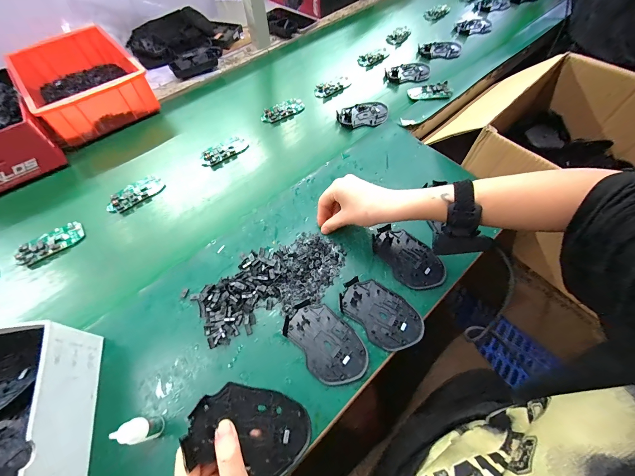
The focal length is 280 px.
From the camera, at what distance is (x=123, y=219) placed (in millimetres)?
475

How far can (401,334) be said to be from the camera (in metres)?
0.368

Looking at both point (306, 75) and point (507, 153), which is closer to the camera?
point (507, 153)

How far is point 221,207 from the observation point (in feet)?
1.568

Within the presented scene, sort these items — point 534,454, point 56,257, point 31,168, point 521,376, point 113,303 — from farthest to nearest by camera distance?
1. point 521,376
2. point 31,168
3. point 56,257
4. point 113,303
5. point 534,454

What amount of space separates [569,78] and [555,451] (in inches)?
28.75

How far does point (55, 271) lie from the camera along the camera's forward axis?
42.3 centimetres

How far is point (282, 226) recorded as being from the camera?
1.492 ft

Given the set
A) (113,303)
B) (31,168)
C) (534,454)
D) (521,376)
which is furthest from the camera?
(521,376)

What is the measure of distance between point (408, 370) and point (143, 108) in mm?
787

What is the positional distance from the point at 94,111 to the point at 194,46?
33.4 centimetres

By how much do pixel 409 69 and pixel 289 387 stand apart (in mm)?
743

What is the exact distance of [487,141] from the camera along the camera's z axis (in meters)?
0.471

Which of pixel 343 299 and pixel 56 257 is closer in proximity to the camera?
pixel 343 299

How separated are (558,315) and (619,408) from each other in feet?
1.441

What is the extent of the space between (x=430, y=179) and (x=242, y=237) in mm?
341

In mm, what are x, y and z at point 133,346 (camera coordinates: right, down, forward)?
(-240, 142, 361)

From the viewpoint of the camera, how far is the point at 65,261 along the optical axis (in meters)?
0.431

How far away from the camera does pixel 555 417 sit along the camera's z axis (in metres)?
0.238

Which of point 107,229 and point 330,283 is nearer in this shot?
point 330,283

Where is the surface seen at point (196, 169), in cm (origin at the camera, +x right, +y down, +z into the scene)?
(-23.2, -13.1, 53.5)

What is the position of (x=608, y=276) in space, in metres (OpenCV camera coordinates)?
(0.278, 0.036, 0.265)

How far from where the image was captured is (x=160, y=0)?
0.719 meters
